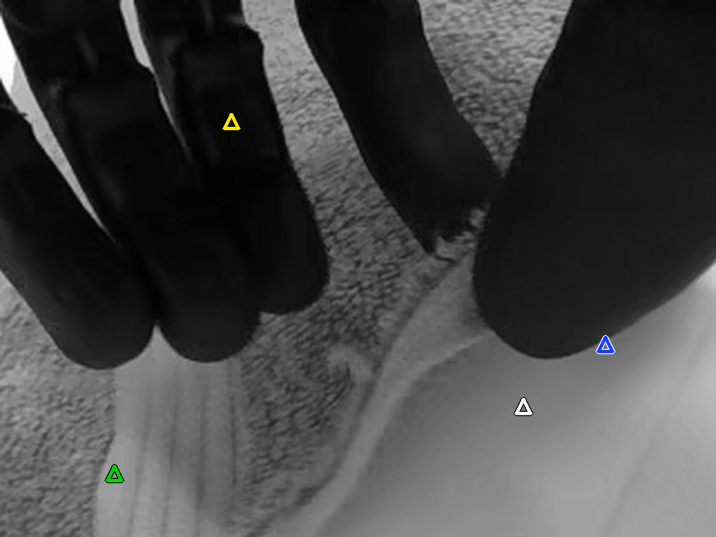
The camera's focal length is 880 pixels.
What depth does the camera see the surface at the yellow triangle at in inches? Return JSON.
{"answer_in": 5}
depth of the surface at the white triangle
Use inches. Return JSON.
{"answer_in": 5}
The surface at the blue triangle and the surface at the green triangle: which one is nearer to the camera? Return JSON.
{"answer": "surface at the blue triangle"}
